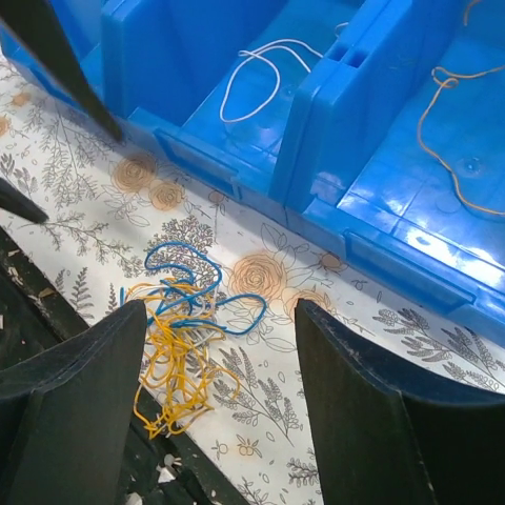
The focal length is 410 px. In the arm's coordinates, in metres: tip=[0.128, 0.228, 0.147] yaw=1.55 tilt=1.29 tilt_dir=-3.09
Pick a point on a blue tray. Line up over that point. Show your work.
Blue tray: pixel (329, 160)
Spot straight below the gripper: (268, 367)
Offset right in the picture: about 0.048 m
Offset up in the picture: about 0.104 m
Picture right, in the arm's axes = (cos(yaw), sin(yaw)) = (cos(1.55), sin(1.55)) = (0.021, 1.000)
Picture up, in the arm's axes = (-sin(yaw), cos(yaw)) = (-1.000, 0.021)
Move = offset right * picture right + offset up * picture up = 0.048 * (0.021, 1.000) + 0.104 * (-1.000, 0.021) = (-0.103, 0.050) m
New position = tip + move = (0.128, 0.228) + (-0.103, 0.050) = (0.025, 0.278) m
Distance to move = sqrt((-0.103)^2 + 0.050^2) = 0.114 m
Already lined up (within 0.02 m)? 0.114 >= 0.02, so no
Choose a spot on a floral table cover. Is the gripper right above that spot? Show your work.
Floral table cover: pixel (116, 202)
Spot straight below the gripper: (268, 367)
Offset right in the picture: about -0.123 m
Offset up in the picture: about 0.138 m
Picture right, in the arm's axes = (cos(yaw), sin(yaw)) = (cos(1.55), sin(1.55)) = (0.021, 1.000)
Picture up, in the arm's axes = (-sin(yaw), cos(yaw)) = (-1.000, 0.021)
Move = offset right * picture right + offset up * picture up = -0.123 * (0.021, 1.000) + 0.138 * (-1.000, 0.021) = (-0.141, -0.120) m
New position = tip + move = (0.128, 0.228) + (-0.141, -0.120) = (-0.013, 0.108) m
Distance to move = sqrt((-0.141)^2 + (-0.120)^2) = 0.185 m
Lined up (within 0.02 m)? 0.185 >= 0.02, so no
